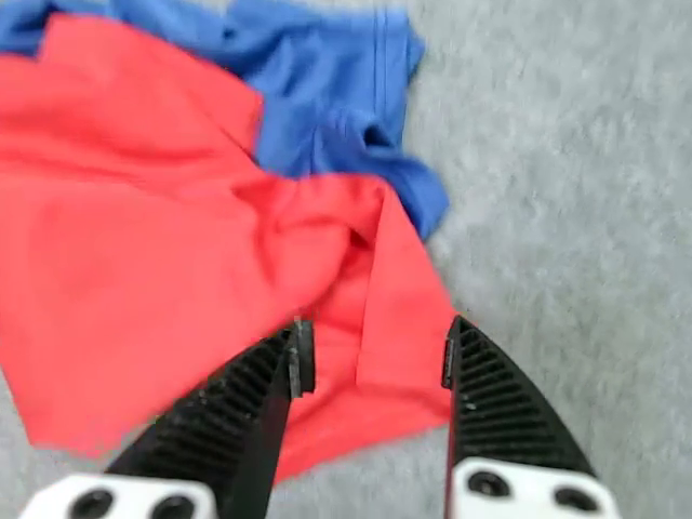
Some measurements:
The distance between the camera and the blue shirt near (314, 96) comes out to 25.8 centimeters.
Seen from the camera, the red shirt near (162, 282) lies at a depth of 26.1 centimeters.
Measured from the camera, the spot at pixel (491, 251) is 27.2 centimeters away.
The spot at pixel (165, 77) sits 25.9 centimeters from the camera.
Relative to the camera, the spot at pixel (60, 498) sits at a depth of 7.0 centimeters.
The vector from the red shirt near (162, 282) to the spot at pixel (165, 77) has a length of 10.8 centimeters.
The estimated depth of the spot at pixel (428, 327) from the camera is 25.0 centimeters.
